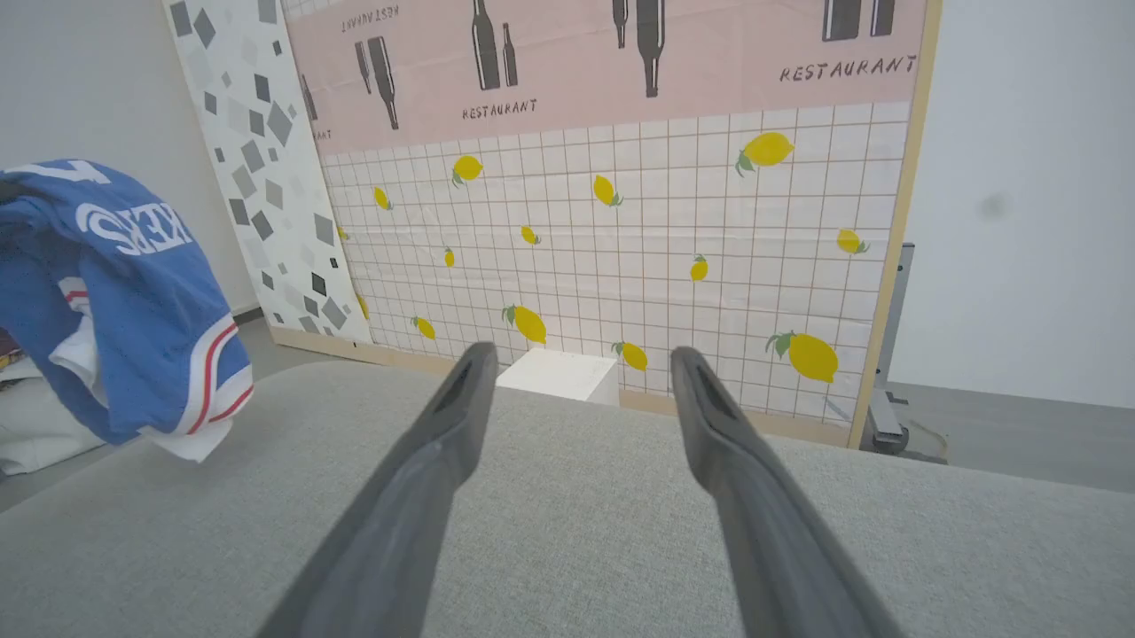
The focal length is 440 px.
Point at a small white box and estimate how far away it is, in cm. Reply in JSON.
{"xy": [559, 371], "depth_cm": 92.8}
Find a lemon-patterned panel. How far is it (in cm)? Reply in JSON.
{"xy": [622, 248], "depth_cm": 85.4}
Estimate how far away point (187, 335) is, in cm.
32.7
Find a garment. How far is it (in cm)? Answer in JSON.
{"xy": [133, 302], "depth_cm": 29.7}
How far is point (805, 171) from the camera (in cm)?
67.6
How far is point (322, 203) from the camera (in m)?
1.17
